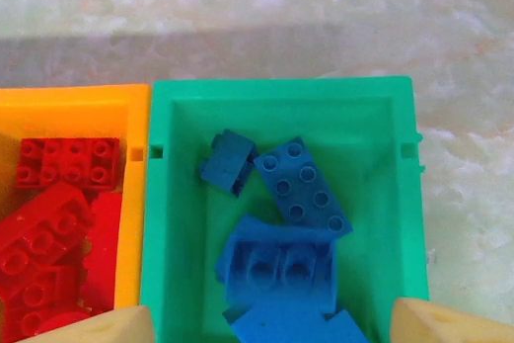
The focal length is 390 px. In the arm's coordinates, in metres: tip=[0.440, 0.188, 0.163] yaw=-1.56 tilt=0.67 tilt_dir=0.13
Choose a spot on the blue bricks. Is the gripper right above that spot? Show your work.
Blue bricks: at (281, 263)
Where the gripper would land: (291, 287)
Error right in the image: about -0.005 m
Error up in the image: about 0.012 m
Image right, in the arm's axes = (cos(yaw), sin(yaw)) = (cos(-1.56), sin(-1.56)) = (0.011, -1.000)
Image up, in the arm's axes = (-sin(yaw), cos(yaw)) = (1.000, 0.011)
Move = error right * image right + error up * image up = -0.005 * (0.011, -1.000) + 0.012 * (1.000, 0.011) = (0.012, 0.005) m
Goal = tip + move = (0.440, 0.188) + (0.012, 0.005) = (0.452, 0.193) m
Distance to move = sqrt(0.012^2 + 0.005^2) = 0.013 m
Lined up (within 0.02 m)? 0.013 < 0.02, so yes
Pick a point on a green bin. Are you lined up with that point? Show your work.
Green bin: at (281, 89)
Where the gripper would land: (291, 287)
Error right in the image: about 0.001 m
Error up in the image: about 0.090 m
Image right, in the arm's axes = (cos(yaw), sin(yaw)) = (cos(-1.56), sin(-1.56)) = (0.011, -1.000)
Image up, in the arm's axes = (-sin(yaw), cos(yaw)) = (1.000, 0.011)
Move = error right * image right + error up * image up = 0.001 * (0.011, -1.000) + 0.090 * (1.000, 0.011) = (0.090, 0.000) m
Goal = tip + move = (0.440, 0.188) + (0.090, 0.000) = (0.530, 0.188) m
Distance to move = sqrt(0.090^2 + 0.000^2) = 0.090 m
Lined up (within 0.02 m)? 0.090 >= 0.02, so no
